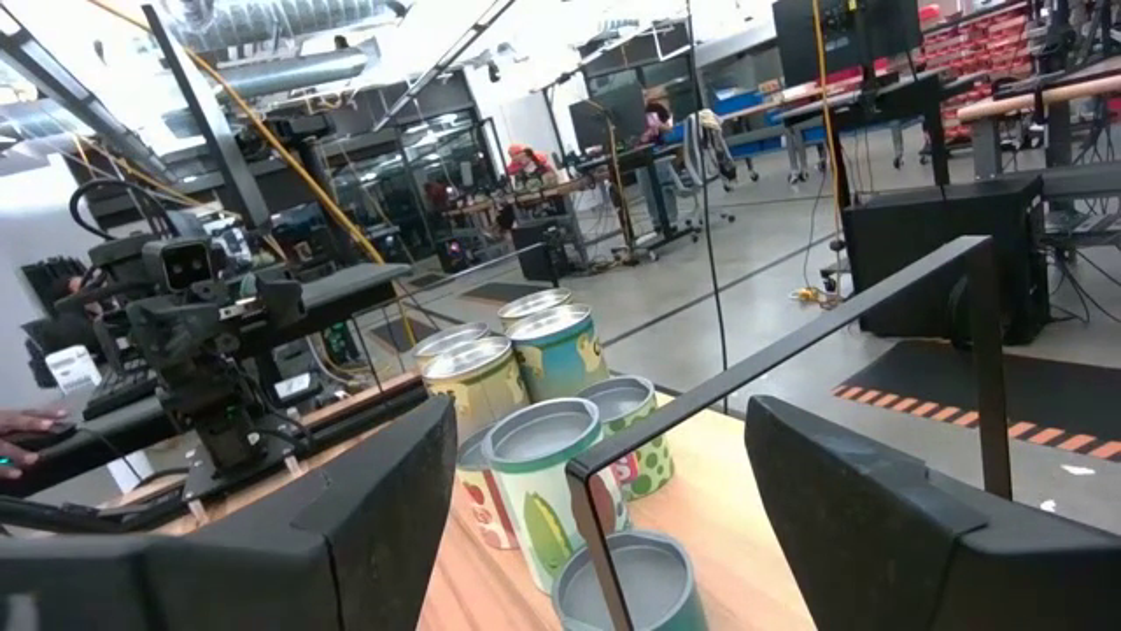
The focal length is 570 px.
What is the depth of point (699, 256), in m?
4.396
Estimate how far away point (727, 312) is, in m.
3.107
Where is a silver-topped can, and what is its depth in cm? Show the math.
Position in the image: (433, 344)
Edges: (416, 359), (480, 323)
Apparent size = sqrt((480 - 416)^2 + (359 - 323)^2) = 73 px
Actual size ≈ 6.4 cm
Depth = focal length * actual size / apparent size = 570 * 6.4 / 73 = 50.0 cm
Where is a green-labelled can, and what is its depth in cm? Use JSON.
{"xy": [620, 395], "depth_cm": 37.4}
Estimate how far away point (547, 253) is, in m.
4.623
